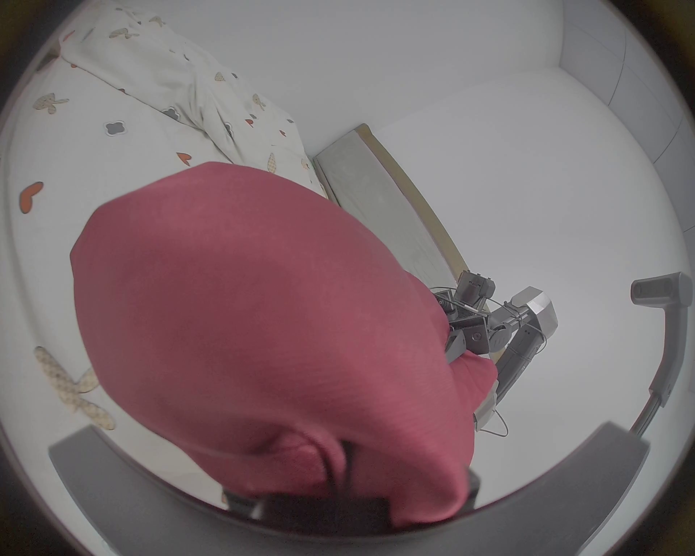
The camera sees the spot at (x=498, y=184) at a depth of 29.3 inches.
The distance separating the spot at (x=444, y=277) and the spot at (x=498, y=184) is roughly 24.9 inches.
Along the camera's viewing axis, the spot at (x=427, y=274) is 28.3 inches out.
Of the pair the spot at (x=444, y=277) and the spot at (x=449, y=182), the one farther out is the spot at (x=449, y=182).
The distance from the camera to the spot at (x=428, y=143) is 36.2 inches.
